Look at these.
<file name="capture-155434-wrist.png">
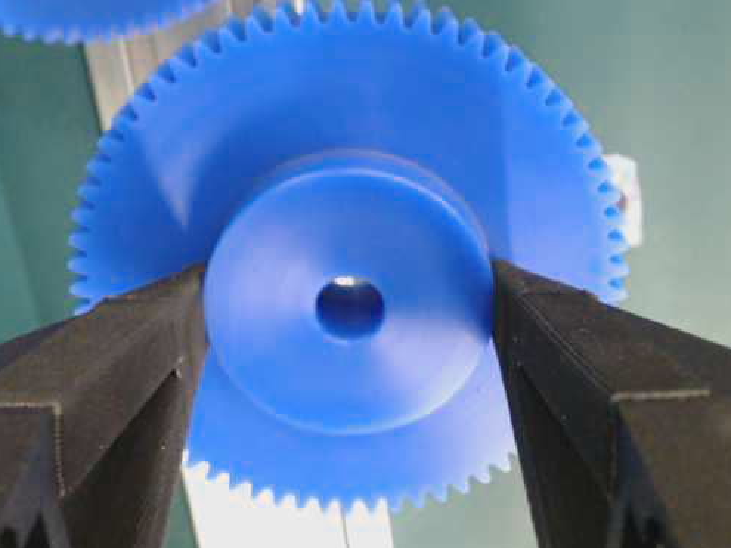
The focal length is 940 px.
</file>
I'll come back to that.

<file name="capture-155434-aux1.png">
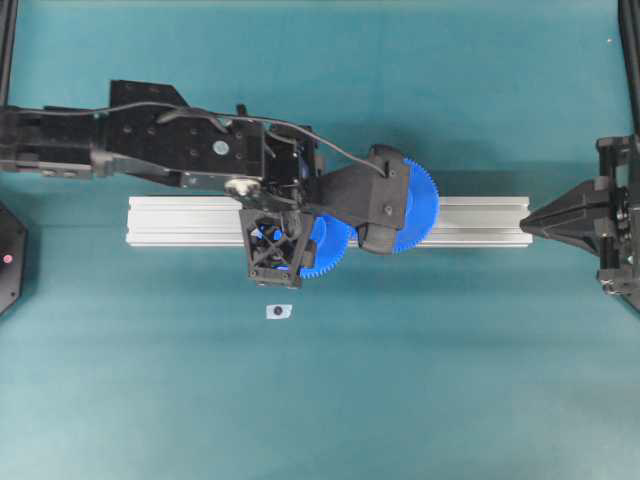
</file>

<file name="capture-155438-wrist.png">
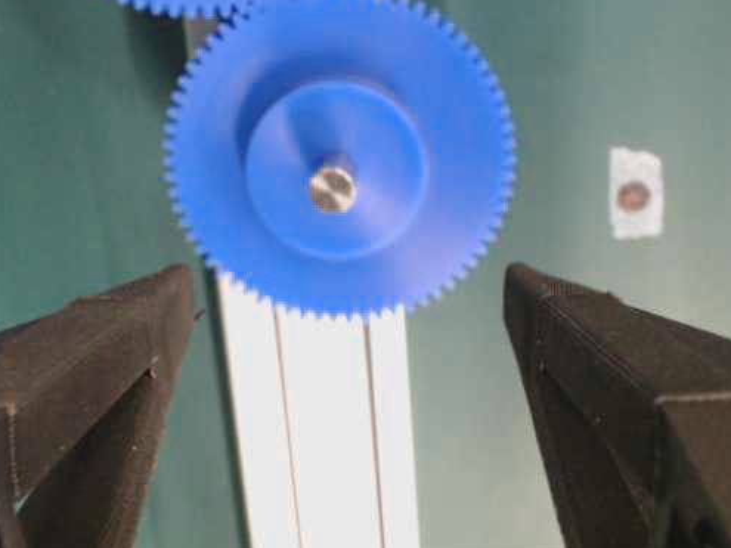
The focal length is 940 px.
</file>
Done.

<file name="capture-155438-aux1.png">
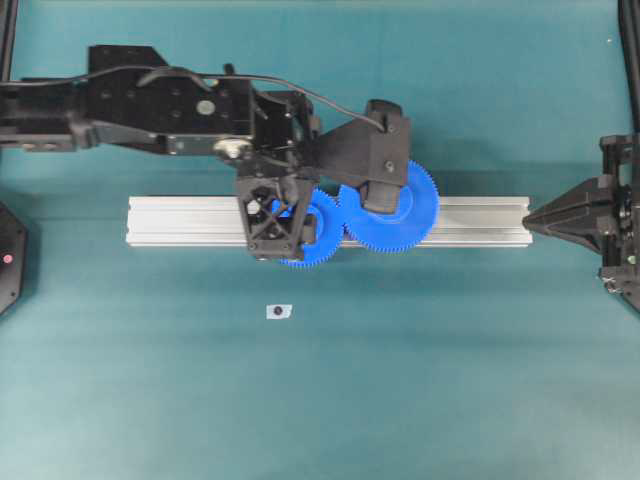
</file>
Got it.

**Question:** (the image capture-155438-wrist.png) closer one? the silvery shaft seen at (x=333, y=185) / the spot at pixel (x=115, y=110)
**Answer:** the silvery shaft seen at (x=333, y=185)

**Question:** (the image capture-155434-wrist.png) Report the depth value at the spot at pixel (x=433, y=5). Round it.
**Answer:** 27 centimeters

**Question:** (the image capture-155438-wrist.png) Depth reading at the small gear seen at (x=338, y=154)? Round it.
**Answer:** 26 centimeters

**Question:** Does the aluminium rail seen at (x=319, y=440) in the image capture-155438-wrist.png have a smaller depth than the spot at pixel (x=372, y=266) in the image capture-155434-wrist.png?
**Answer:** no

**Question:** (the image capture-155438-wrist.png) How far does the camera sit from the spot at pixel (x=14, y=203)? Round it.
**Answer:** 33 centimeters

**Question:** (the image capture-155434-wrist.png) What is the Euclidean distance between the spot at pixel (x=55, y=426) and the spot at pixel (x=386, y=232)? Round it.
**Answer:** 7 centimeters

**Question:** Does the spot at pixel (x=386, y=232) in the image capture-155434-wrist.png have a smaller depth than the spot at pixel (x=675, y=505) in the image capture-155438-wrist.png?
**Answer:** no

